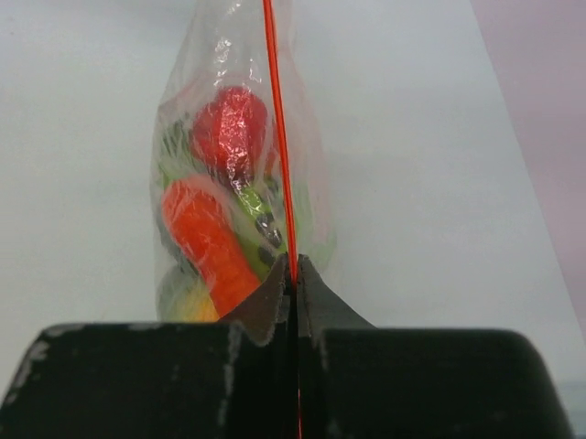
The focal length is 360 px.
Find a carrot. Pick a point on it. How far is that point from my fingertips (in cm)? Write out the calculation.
Where the fingertips would meet: at (294, 262), depth ≈ 14.9 cm
Carrot: at (192, 209), depth ≈ 21.4 cm
Ahead = object depth − fingertip depth = 21.4 − 14.9 = 6.5 cm
Right of the fingertips ≈ -6.1 cm
Down from the fingertips ≈ -2.4 cm
Total distance = √(ahead² + right² + down²) = √(6.5² + (-6.1)² + (-2.4)²) = 9.2 cm
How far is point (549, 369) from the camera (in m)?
0.419
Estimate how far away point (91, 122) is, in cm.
32.8
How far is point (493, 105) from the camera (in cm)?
50.9
